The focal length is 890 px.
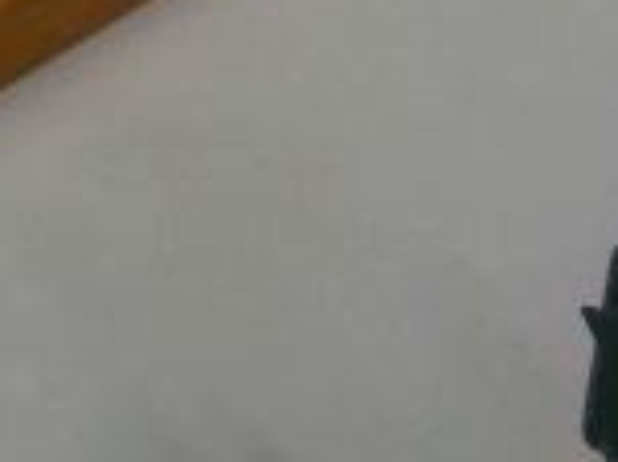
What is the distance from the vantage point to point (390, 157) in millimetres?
183

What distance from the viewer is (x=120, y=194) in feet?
0.541

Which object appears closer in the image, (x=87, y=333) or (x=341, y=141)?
(x=87, y=333)

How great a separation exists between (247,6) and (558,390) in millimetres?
105

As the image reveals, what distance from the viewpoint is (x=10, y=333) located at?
144 mm

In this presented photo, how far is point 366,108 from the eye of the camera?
19.0 cm

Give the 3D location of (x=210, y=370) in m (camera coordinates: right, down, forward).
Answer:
(-0.017, 0.023, 0.148)

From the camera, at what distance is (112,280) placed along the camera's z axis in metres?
0.154

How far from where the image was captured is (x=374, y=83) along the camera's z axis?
0.640 ft

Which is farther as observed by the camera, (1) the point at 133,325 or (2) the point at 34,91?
(2) the point at 34,91

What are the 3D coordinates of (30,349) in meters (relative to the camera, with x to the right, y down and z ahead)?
(-0.046, 0.020, 0.143)

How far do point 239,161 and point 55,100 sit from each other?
4.0cm

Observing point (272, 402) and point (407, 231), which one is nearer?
point (272, 402)

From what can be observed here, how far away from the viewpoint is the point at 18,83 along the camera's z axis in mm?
176

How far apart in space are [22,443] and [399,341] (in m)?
0.066

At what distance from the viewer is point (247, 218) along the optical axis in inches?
6.59

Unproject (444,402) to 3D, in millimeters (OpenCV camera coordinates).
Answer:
(22, 29, 153)

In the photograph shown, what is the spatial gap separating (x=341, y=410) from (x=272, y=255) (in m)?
0.032

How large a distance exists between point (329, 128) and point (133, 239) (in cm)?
4.9

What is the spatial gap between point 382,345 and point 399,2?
9.3 cm

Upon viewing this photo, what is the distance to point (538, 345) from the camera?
0.164m
